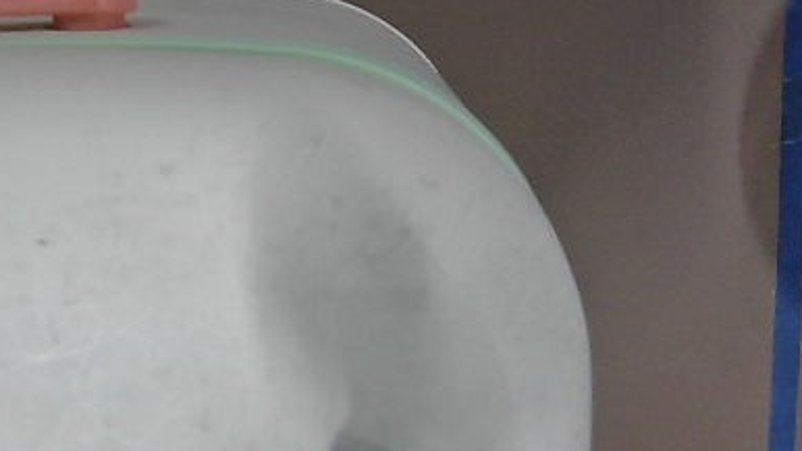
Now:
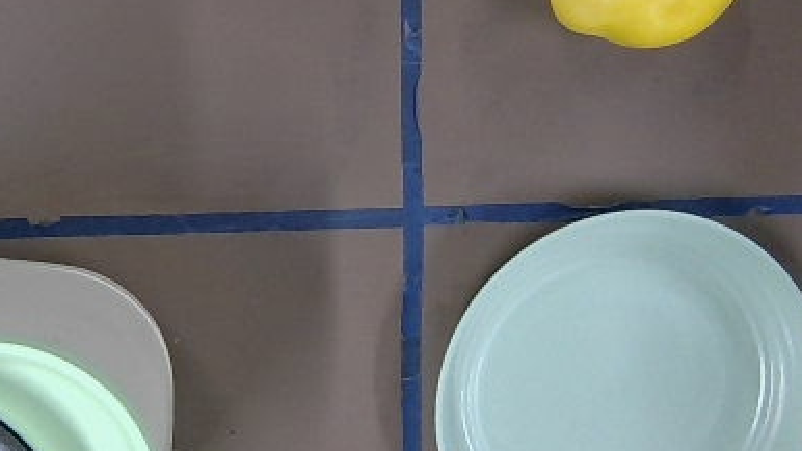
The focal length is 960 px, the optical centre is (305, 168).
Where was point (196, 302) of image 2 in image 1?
[474, 47]
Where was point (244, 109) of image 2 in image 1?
out of view
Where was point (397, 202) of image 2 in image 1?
out of view
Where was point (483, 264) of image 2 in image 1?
out of view
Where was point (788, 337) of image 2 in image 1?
out of view
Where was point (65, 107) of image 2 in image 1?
out of view
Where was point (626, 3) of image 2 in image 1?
out of view
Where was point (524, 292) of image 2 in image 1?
out of view
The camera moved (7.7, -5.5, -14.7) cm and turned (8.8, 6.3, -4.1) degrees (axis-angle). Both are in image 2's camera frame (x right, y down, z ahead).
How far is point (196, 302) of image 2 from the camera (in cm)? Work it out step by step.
Match in image 1: (474, 47)
Lens distortion: small
With the camera's turn undone = (474, 47) rotated by (-8.8, -6.3, 4.1) degrees = (369, 204)
Disparity in x = 369 - 196 = 173 px
Pixels from centre = 369 - 305 = 64 px
Depth = (focal length · move right - pixels from centre · move ahead) / disparity = (960 · 7.7 - 64 · (-14.7)) / 173 = (7392 - (-940.8)) / 173 = 8332.8 / 173 = 48.2 cm
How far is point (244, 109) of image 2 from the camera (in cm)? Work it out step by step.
Match in image 1: out of view, so can't triangulate
Depth ≈ 46.9 cm
